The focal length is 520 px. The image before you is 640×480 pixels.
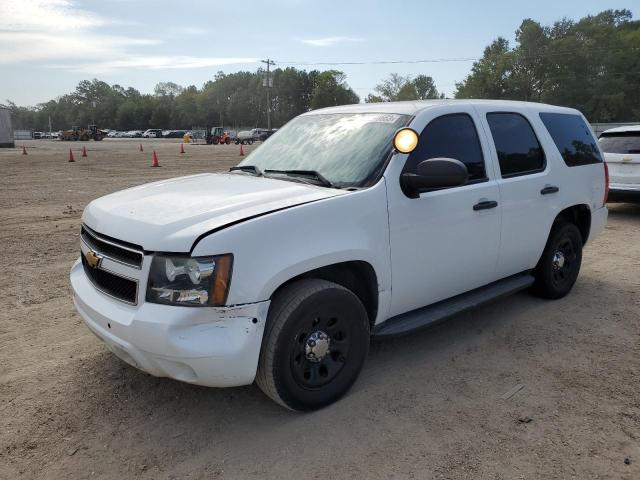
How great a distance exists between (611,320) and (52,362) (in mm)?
4587

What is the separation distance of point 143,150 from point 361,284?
37.7 metres

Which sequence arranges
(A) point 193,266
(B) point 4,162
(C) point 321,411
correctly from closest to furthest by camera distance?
(A) point 193,266
(C) point 321,411
(B) point 4,162

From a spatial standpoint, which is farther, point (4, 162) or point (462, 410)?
point (4, 162)

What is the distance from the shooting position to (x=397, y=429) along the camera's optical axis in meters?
2.95

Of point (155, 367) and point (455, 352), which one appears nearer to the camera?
point (155, 367)

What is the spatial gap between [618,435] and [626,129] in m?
8.15

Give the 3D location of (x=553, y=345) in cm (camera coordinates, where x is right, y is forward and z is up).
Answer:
(183, 405, -83)

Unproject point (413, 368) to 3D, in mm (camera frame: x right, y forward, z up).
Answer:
(665, 3670, -914)

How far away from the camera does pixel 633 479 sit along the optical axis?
255cm

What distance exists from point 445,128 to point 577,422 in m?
2.10

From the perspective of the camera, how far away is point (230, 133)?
243 feet

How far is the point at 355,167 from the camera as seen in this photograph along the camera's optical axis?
3385 millimetres

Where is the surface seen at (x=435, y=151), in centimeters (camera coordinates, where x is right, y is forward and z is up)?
(82, 365, 63)

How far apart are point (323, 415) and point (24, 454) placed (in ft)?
5.39

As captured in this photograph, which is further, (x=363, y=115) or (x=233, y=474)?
(x=363, y=115)

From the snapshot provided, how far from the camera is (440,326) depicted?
14.5 feet

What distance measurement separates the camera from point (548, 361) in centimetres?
378

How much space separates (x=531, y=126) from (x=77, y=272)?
3.87 metres

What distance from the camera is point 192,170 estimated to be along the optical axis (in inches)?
774

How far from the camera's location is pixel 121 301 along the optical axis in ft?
9.32

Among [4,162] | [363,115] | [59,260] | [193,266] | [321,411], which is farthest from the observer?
[4,162]

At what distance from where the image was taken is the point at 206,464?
2.69m
